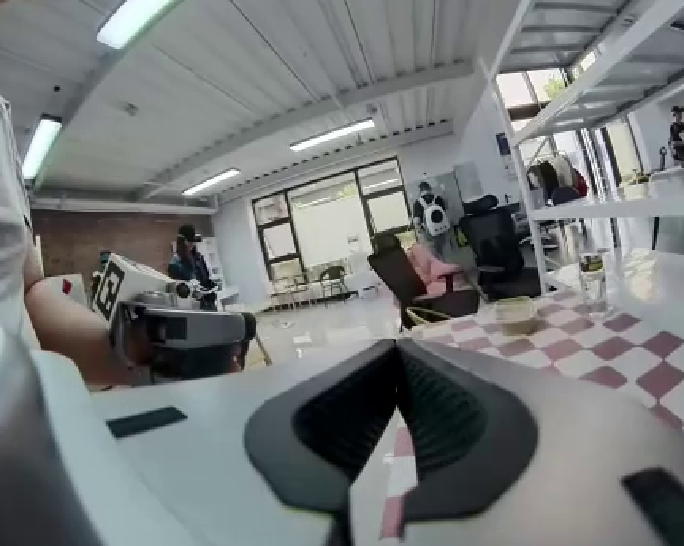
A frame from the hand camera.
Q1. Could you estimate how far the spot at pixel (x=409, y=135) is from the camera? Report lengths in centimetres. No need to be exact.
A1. ~379cm

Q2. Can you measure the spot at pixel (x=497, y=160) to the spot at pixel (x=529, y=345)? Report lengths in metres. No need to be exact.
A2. ~4.45m

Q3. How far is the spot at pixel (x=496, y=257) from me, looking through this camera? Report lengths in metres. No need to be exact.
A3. ~1.65m

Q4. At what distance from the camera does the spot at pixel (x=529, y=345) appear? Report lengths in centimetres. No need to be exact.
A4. ~47cm

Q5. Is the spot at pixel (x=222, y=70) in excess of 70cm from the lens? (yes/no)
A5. yes

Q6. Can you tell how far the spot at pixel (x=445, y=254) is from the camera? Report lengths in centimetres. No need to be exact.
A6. ~344cm

